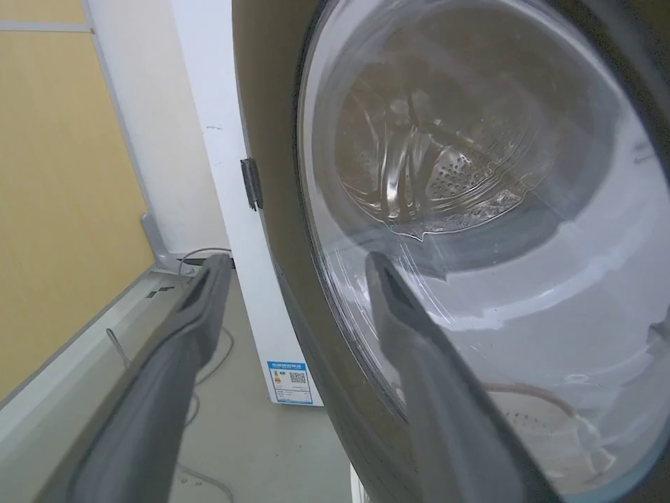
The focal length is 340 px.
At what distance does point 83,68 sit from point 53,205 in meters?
0.36

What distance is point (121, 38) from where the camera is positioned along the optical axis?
805 millimetres

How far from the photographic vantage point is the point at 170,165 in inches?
38.24

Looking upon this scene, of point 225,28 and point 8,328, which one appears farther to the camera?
point 8,328

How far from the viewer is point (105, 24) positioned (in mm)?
790

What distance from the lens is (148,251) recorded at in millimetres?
1034

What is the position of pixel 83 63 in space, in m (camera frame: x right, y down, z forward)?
(-0.636, -0.476, 0.773)

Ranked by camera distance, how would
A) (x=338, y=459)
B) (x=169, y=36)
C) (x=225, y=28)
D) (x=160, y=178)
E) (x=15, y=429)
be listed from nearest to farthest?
(x=225, y=28) → (x=338, y=459) → (x=15, y=429) → (x=169, y=36) → (x=160, y=178)

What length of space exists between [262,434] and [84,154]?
2.610 feet

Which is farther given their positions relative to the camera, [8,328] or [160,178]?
[160,178]

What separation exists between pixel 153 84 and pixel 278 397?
0.85 meters

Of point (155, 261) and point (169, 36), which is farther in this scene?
point (155, 261)

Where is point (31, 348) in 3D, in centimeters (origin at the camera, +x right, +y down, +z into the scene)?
(-67.9, 22.1, 68.8)

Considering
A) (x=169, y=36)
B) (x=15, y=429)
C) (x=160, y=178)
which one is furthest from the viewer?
(x=160, y=178)

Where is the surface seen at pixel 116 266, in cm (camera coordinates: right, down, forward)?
(-62.7, 4.5, 91.8)

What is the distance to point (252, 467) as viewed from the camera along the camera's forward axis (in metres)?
0.57

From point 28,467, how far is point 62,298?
0.36 m

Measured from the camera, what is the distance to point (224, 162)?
1.348 ft

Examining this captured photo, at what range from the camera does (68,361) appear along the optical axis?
78.5cm

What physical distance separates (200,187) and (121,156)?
0.23m

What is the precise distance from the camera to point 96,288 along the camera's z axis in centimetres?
85.2

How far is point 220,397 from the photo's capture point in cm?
70.0

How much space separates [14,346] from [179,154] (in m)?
0.62
